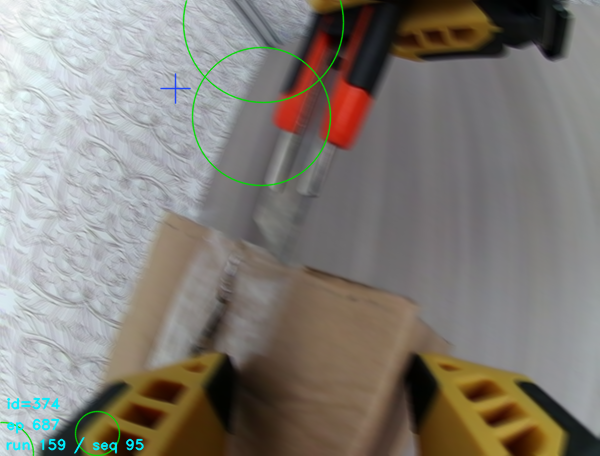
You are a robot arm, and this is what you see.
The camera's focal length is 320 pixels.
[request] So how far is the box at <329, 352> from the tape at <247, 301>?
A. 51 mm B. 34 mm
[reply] B
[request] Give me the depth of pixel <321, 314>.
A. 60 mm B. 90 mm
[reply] B
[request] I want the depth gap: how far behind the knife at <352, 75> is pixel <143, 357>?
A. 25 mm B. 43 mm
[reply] A
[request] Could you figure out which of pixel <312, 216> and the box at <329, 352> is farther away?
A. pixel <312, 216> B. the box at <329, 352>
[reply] A
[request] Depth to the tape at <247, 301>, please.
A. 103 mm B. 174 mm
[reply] A
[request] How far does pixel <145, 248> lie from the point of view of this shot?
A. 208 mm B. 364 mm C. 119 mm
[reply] B
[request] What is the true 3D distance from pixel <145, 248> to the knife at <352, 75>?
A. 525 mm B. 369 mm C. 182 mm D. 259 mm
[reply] B
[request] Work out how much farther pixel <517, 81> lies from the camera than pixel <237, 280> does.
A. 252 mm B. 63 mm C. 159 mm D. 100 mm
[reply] C
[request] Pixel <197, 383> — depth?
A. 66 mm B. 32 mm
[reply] A
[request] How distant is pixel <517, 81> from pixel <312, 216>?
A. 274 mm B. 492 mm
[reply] A
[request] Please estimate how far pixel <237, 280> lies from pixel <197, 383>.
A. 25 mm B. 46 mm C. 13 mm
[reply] B
